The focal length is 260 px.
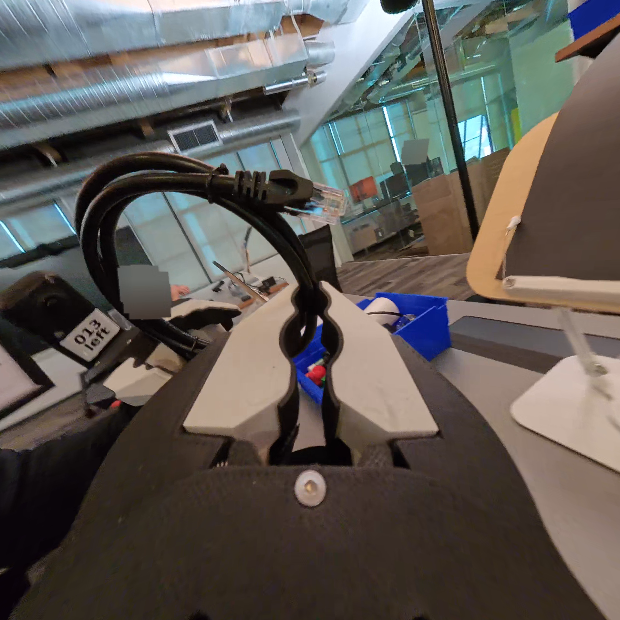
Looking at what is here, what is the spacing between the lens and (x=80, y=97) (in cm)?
233.4

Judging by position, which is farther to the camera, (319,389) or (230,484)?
(319,389)

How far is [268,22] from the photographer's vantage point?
2.441 metres

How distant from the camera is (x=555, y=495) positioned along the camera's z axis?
0.810ft

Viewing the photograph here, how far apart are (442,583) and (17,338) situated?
4326 mm

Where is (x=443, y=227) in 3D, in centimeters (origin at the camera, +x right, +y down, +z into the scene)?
(165.1, -102.4, 321.7)

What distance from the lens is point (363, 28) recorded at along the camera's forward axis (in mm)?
2835

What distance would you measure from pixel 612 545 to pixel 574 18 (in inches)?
66.40

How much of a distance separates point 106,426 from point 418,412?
0.410 m

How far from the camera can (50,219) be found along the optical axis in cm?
393.5

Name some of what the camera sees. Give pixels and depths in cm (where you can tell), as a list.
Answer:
- blue bin [423,322]: 46.4 cm
- coiled black network cable [101,214]

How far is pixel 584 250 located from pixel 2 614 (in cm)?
77.2

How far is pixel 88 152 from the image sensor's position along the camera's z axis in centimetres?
373.2

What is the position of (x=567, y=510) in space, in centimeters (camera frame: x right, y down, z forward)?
(23.2, 18.1, 23.5)

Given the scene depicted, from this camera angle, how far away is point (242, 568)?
0.040 m

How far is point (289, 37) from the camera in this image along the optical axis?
2980 mm

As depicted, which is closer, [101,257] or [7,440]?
[101,257]
